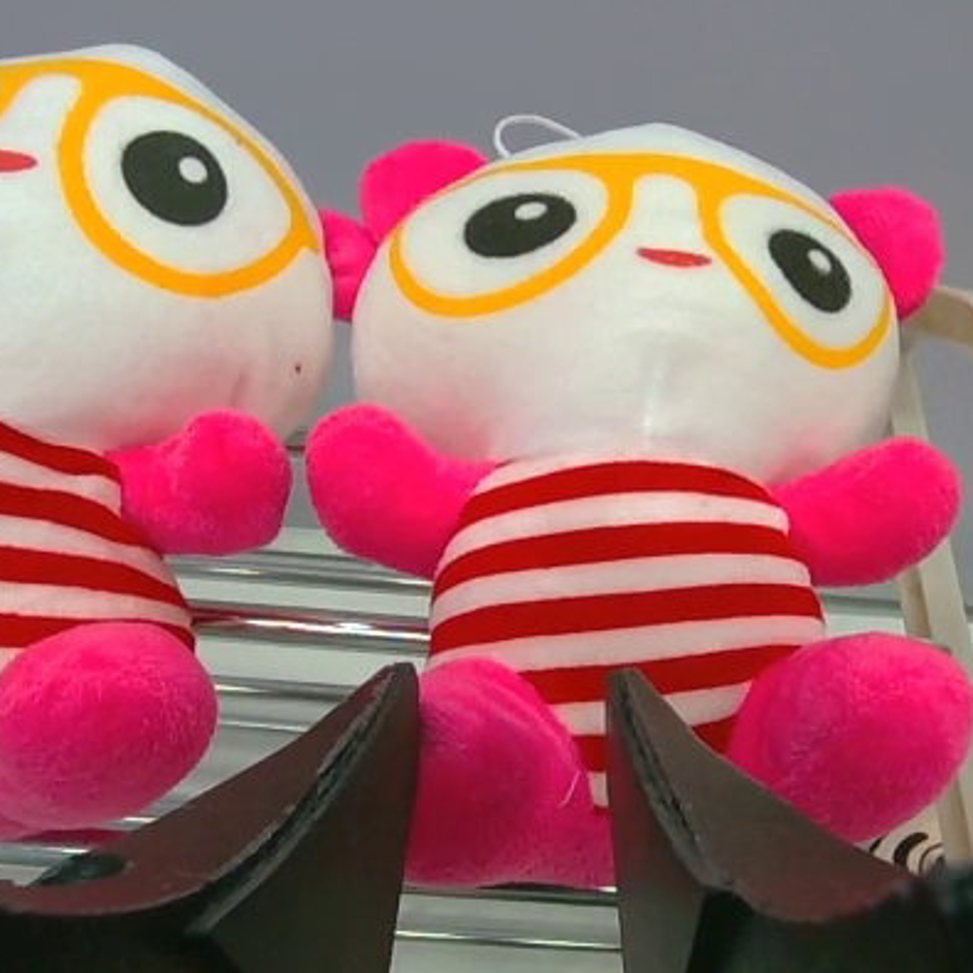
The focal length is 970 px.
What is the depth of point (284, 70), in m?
0.393
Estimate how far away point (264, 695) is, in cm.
59.0
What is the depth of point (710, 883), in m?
0.070
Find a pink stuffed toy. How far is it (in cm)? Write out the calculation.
Pixel: (629, 341)
Edge pixels: (330, 527), (956, 480)
Size in pixels = sqrt((956 - 330)^2 + (527 - 480)^2) = 628 px
Actual size ≈ 12.3 cm
Distance from the camera = focal length * actual size / size in pixels = 970 * 12.3 / 628 = 19.0 cm
